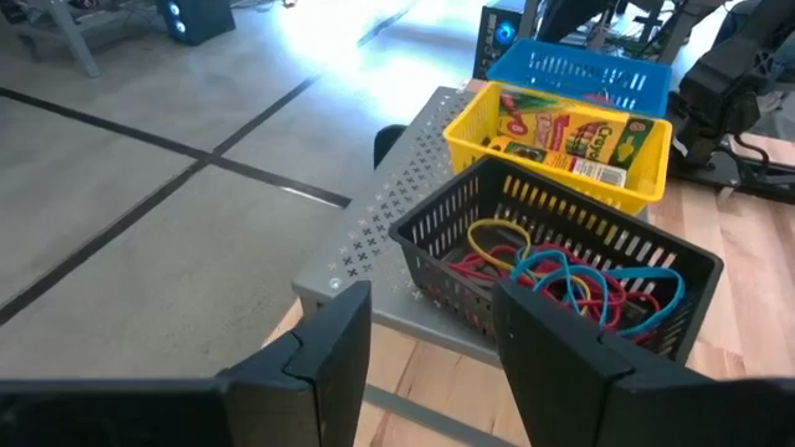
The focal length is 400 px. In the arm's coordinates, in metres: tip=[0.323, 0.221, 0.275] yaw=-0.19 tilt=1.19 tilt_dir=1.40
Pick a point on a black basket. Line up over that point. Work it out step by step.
Black basket: at (498, 191)
Spot straight below the gripper: below the picture
Offset right in the picture ≈ 0.060 m
Offset up in the picture ≈ 0.176 m
Picture right, in the arm's axes = (cos(yaw), sin(yaw)) = (cos(-0.19), sin(-0.19)) = (0.982, -0.189)
Picture up, in the arm's axes = (-sin(yaw), cos(yaw)) = (0.189, 0.982)
Move = offset right × picture right + offset up × picture up = 0.060 × (0.982, -0.189) + 0.176 × (0.189, 0.982) = (0.092, 0.161) m
New position = tip + move = (0.323, 0.221) + (0.092, 0.161) = (0.415, 0.382) m
Distance to move = √(0.092² + 0.161²) = 0.185 m
Already lined up (within 0.02 m)? 0.185 ≥ 0.02, so no
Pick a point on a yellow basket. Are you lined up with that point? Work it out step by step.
Yellow basket: at (473, 128)
Spot straight below the gripper: below the picture
Offset right in the picture ≈ 0.048 m
Offset up in the picture ≈ 0.242 m
Picture right, in the arm's axes = (cos(yaw), sin(yaw)) = (cos(-0.19), sin(-0.19)) = (0.982, -0.189)
Picture up, in the arm's axes = (-sin(yaw), cos(yaw)) = (0.189, 0.982)
Move = offset right × picture right + offset up × picture up = 0.048 × (0.982, -0.189) + 0.242 × (0.189, 0.982) = (0.093, 0.229) m
New position = tip + move = (0.323, 0.221) + (0.093, 0.229) = (0.416, 0.450) m
Distance to move = √(0.093² + 0.229²) = 0.247 m
Lined up (within 0.02 m)? 0.247 ≥ 0.02, so no
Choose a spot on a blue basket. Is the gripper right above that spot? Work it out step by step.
Blue basket: at (611, 81)
Spot straight below the gripper: below the picture
Offset right in the picture ≈ 0.208 m
Offset up in the picture ≈ 0.348 m
Picture right, in the arm's axes = (cos(yaw), sin(yaw)) = (cos(-0.19), sin(-0.19)) = (0.982, -0.189)
Picture up, in the arm's axes = (-sin(yaw), cos(yaw)) = (0.189, 0.982)
Move = offset right × picture right + offset up × picture up = 0.208 × (0.982, -0.189) + 0.348 × (0.189, 0.982) = (0.270, 0.302) m
New position = tip + move = (0.323, 0.221) + (0.270, 0.302) = (0.593, 0.523) m
Distance to move = √(0.270² + 0.302²) = 0.405 m
Lined up (within 0.02 m)? 0.405 ≥ 0.02, so no
